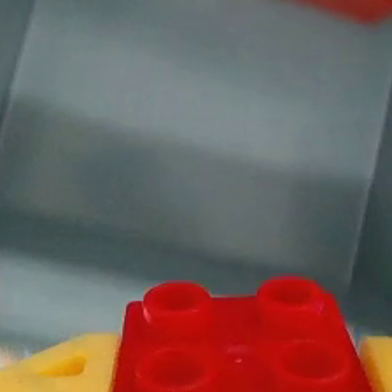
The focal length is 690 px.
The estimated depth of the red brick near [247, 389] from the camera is 2.8 in.
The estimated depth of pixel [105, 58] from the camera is 9.0 in.
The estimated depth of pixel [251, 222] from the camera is 9.3 in.
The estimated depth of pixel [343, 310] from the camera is 7.9 in.
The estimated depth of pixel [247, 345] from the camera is 3.1 in.
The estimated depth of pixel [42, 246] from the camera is 7.6 in.
